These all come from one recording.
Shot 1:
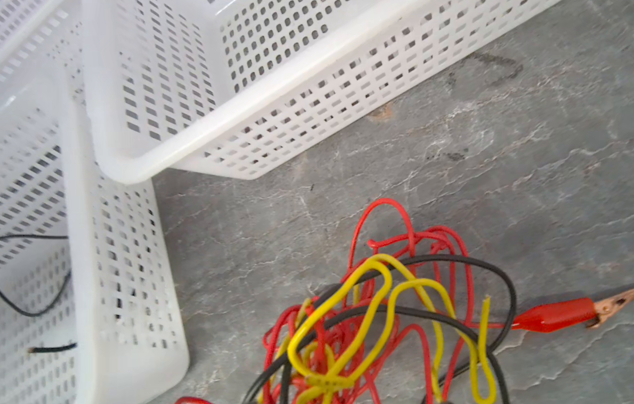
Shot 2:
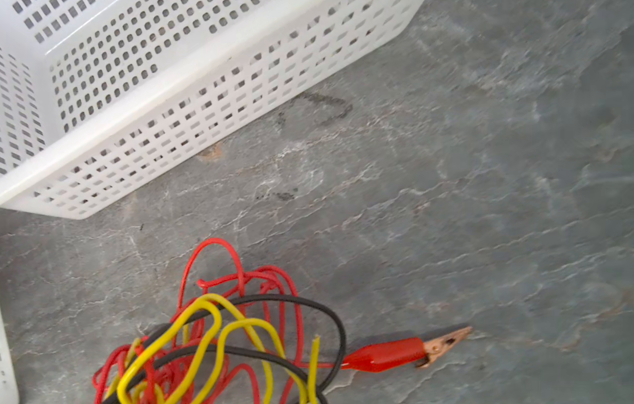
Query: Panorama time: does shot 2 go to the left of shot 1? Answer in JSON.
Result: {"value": "no"}
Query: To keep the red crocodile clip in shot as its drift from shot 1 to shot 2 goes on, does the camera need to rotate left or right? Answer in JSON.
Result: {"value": "left"}
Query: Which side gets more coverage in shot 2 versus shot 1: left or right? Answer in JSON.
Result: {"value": "right"}
